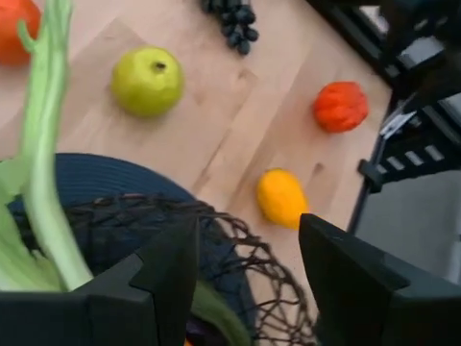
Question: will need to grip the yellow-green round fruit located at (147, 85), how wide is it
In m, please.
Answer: approximately 0.073 m

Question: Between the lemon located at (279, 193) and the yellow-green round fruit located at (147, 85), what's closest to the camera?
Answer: the yellow-green round fruit

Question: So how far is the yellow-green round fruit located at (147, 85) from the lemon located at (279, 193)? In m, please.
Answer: approximately 0.188 m

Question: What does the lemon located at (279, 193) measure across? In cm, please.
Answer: approximately 6.6 cm

